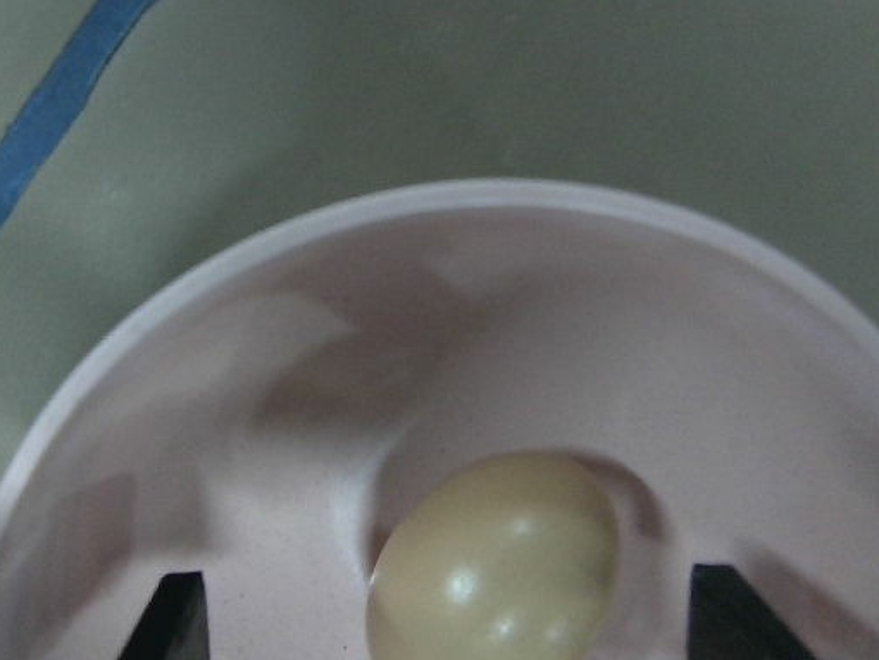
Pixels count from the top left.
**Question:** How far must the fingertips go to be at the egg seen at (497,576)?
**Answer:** About 1.6 centimetres straight-line.

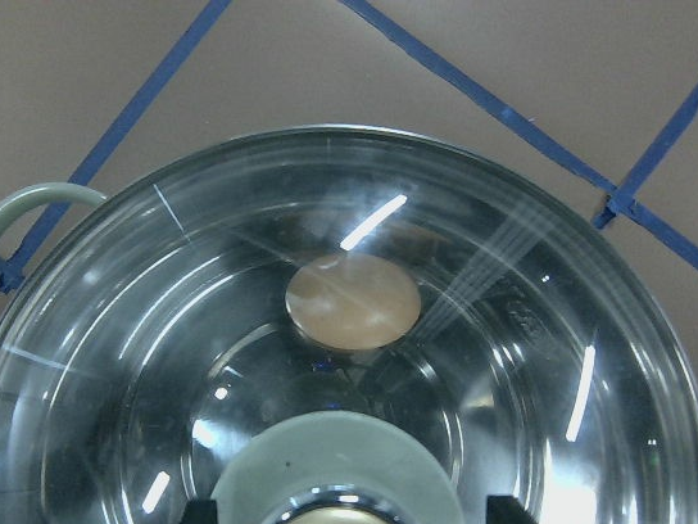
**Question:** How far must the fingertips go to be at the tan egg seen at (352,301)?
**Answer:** About 11.1 centimetres straight-line.

